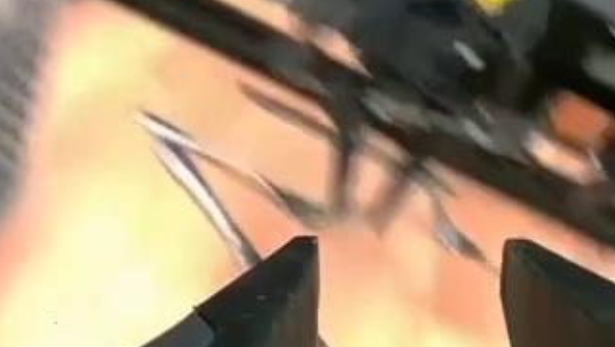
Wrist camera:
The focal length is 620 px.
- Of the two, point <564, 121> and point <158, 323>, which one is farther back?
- Point <564, 121>.
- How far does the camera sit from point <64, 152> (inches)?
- 16.2 inches.
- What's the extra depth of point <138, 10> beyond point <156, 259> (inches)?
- 8.4 inches.
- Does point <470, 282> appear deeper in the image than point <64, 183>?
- Yes.
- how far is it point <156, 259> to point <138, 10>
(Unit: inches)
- 11.9 inches.
